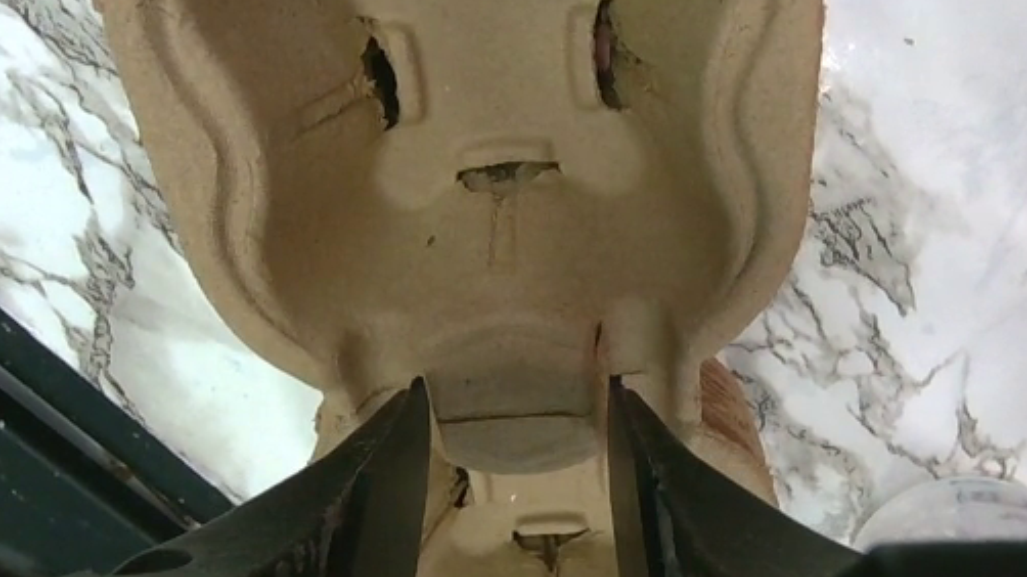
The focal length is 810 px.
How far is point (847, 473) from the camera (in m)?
0.252
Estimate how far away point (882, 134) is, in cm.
19.7
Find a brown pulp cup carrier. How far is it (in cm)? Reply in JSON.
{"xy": [469, 64], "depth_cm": 15.5}
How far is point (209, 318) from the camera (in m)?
0.225
